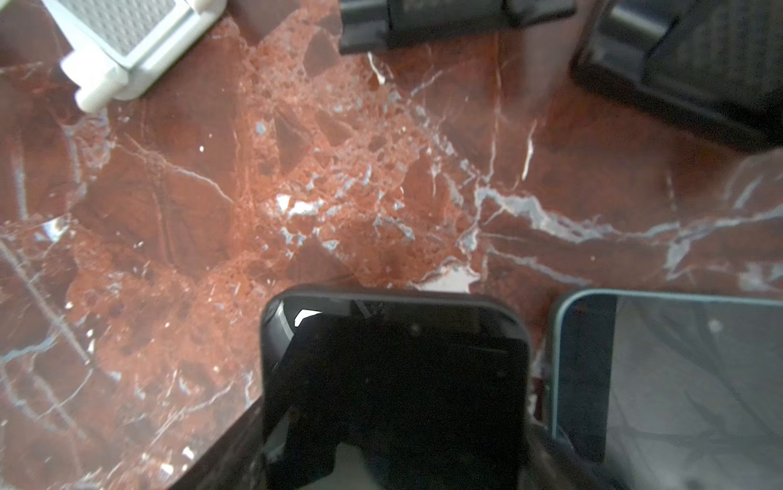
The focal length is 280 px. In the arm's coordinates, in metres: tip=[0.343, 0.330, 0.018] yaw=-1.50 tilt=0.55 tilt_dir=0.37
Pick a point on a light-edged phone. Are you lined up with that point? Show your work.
Light-edged phone: at (678, 382)
Going straight down, the gripper lands at: (382, 393)
Gap right in the image ≈ 0.092 m
Gap up in the image ≈ 0.011 m
Image right, in the arm's axes = (cos(yaw), sin(yaw)) = (cos(-1.50), sin(-1.50)) = (0.071, -0.997)
Image up, in the arm's axes = (-sin(yaw), cos(yaw)) = (0.997, 0.071)
Move = gap right * image right + gap up * image up = 0.092 * (0.071, -0.997) + 0.011 * (0.997, 0.071) = (0.017, -0.091) m
Target = tip + move = (0.343, 0.330) + (0.017, -0.091) = (0.360, 0.239) m
Distance to move = sqrt(0.017^2 + (-0.091)^2) = 0.093 m
Lined up (within 0.02 m)? 0.093 >= 0.02, so no
